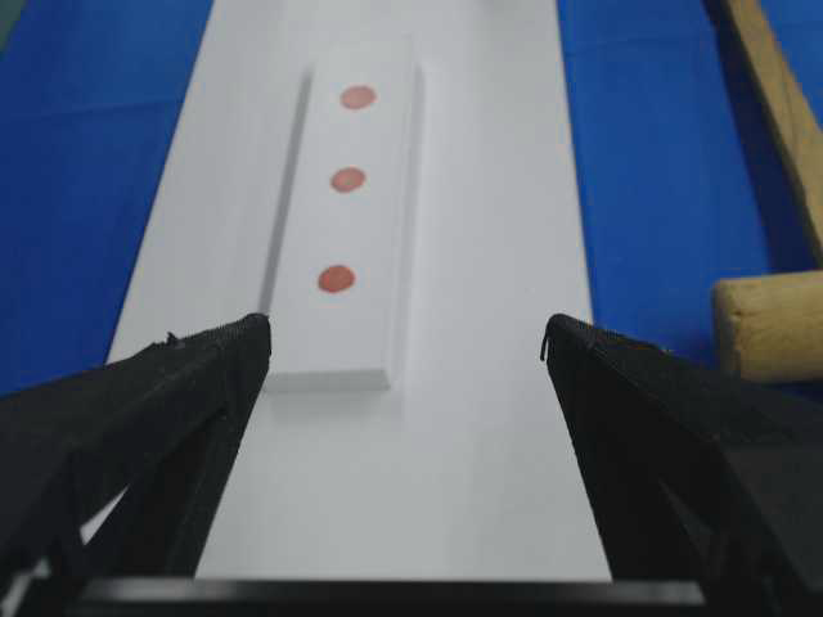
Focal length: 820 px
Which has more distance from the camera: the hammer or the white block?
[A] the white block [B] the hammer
[A] the white block

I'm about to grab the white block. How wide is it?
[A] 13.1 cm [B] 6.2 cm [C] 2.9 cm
[B] 6.2 cm

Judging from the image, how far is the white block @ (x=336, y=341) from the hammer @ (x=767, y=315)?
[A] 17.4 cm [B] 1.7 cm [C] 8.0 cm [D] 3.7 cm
[A] 17.4 cm

